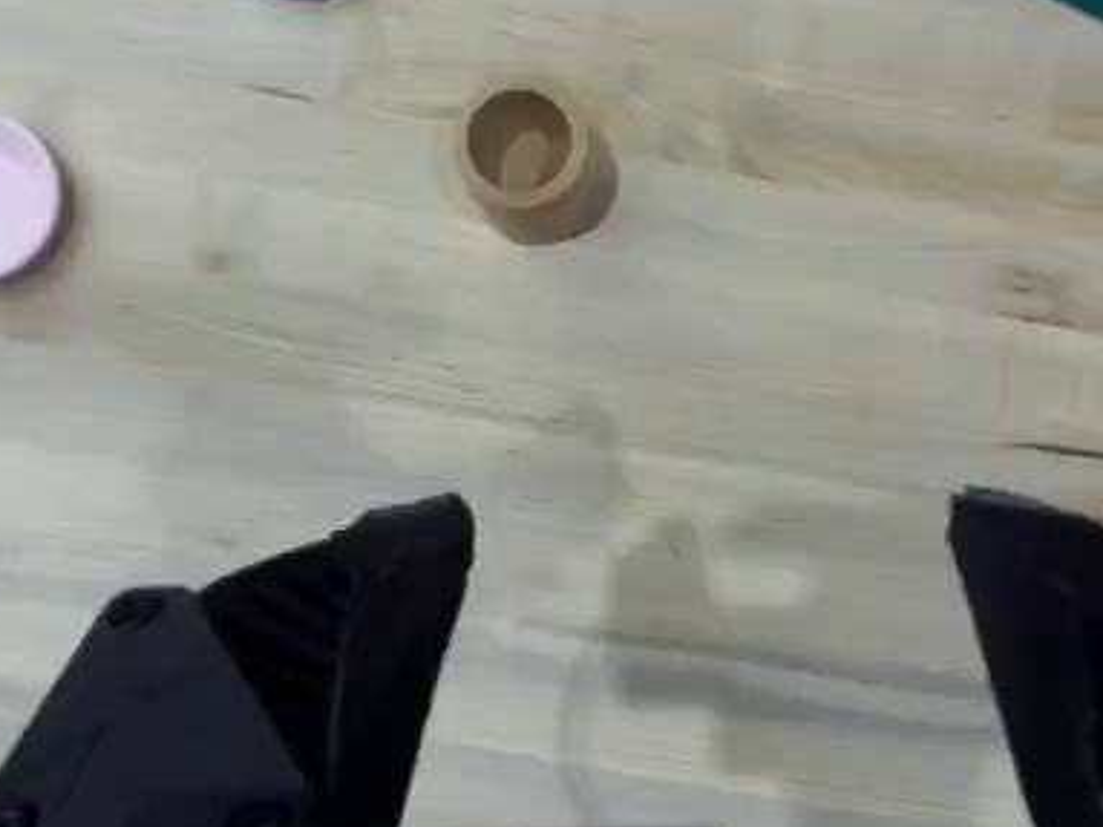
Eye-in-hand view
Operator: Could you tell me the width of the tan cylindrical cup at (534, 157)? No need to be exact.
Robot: About 0.06 metres.
